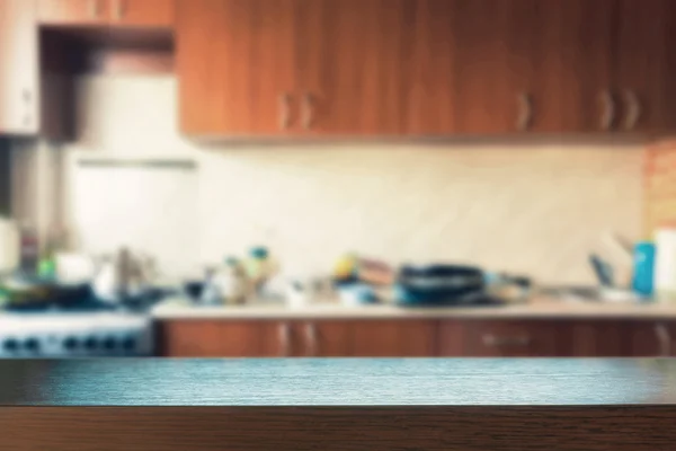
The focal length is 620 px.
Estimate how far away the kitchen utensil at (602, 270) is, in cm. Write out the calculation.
Endpoints: (595, 253), (611, 286)
Real size ≈ 16.2 cm
Size in pixels = √((611 − 595)² + (286 − 253)²) = 37 px
Depth = focal length × real size ÷ size in pixels = 620 × 16.2 ÷ 37 = 271.5 cm
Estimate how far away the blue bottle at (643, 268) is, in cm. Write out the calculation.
Endpoints: (644, 240), (641, 295)
Real size ≈ 23.3 cm
Size in pixels = √((644 − 641)² + (295 − 240)²) = 55 px
Depth = focal length × real size ÷ size in pixels = 620 × 23.3 ÷ 55 = 262.7 cm
